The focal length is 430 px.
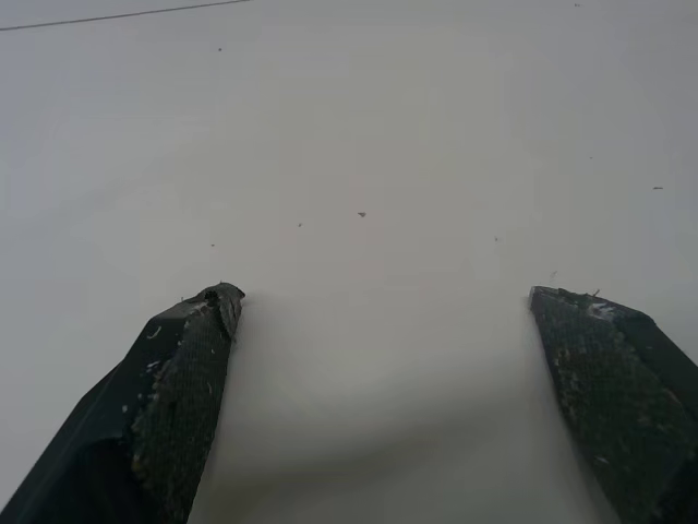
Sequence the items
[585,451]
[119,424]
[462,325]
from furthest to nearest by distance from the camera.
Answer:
1. [462,325]
2. [585,451]
3. [119,424]

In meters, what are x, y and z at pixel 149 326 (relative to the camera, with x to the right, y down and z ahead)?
(-0.035, 0.011, 0.075)

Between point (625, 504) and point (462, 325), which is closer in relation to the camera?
point (625, 504)

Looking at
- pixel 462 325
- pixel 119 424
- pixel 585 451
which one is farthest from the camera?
pixel 462 325

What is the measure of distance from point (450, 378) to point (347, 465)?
0.03 m

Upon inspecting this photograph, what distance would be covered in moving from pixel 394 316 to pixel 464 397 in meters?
0.02

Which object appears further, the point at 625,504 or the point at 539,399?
the point at 539,399

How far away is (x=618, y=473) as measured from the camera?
0.07 metres

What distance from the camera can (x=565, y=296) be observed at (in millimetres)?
88

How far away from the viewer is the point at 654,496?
6.5 cm

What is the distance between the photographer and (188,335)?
0.07 metres

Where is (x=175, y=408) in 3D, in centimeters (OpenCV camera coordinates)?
(-2.7, 2.3, 6.8)

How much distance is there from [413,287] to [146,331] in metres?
0.06

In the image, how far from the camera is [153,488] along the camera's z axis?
0.205ft

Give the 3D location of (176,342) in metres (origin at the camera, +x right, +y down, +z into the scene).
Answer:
(-0.028, 0.013, 0.070)

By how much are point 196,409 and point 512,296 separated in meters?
0.07

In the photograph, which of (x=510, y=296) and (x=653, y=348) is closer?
(x=653, y=348)

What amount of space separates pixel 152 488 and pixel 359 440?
0.134 ft

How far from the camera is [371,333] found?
0.10 meters

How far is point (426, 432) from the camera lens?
0.09 metres

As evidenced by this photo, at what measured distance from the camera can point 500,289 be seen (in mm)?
107

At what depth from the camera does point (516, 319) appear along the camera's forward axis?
0.336 feet
